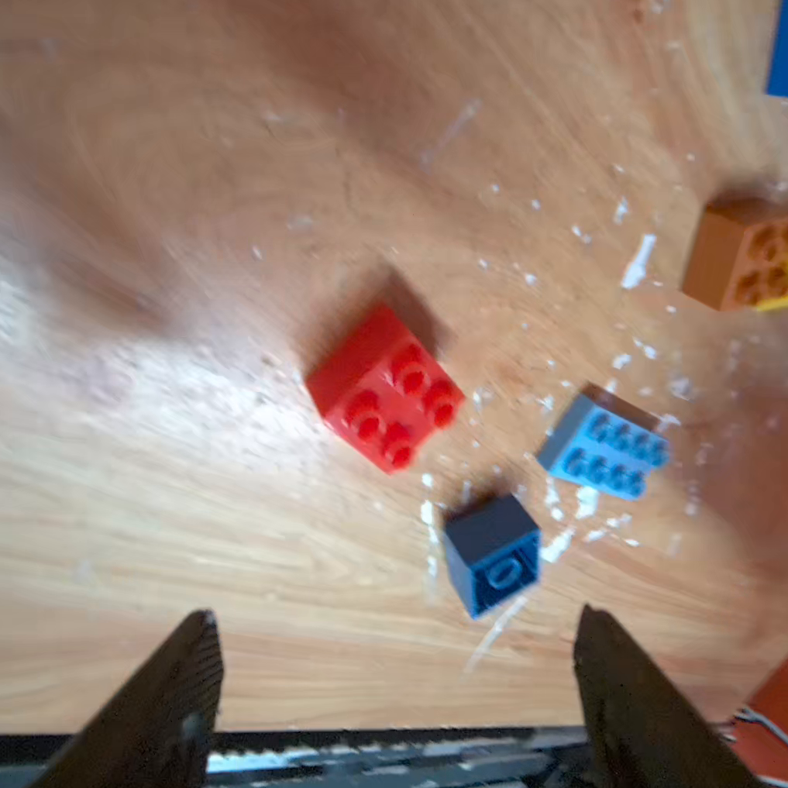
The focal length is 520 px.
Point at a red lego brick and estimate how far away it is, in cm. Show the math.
Position in the image: (381, 388)
Opposite edges: (339, 347), (428, 436)
Size in pixels = sqrt((428 - 339)^2 + (436 - 347)^2) = 126 px
True size: about 3.5 cm
Distance from the camera = focal length * true size / size in pixels = 520 * 3.5 / 126 = 14.4 cm
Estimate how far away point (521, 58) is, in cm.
13.3
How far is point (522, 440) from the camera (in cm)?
20.4
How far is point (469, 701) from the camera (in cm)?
28.5
